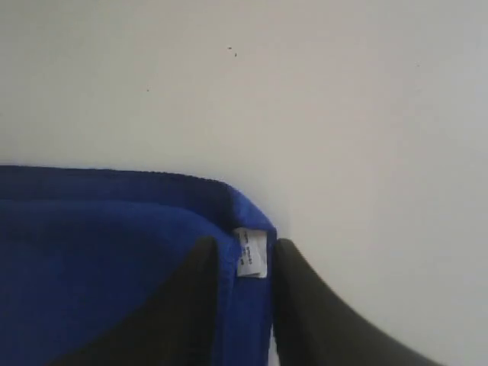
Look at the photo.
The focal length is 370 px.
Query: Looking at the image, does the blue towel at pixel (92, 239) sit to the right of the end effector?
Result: No
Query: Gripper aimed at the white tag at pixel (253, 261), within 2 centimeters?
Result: No
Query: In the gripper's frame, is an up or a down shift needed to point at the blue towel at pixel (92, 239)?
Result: down
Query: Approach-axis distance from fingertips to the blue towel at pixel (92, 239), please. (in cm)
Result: 10
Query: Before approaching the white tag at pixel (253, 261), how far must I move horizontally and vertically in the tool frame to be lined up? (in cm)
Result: 1 right, then 5 down
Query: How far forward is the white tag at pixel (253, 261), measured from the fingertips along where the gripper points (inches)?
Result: 3
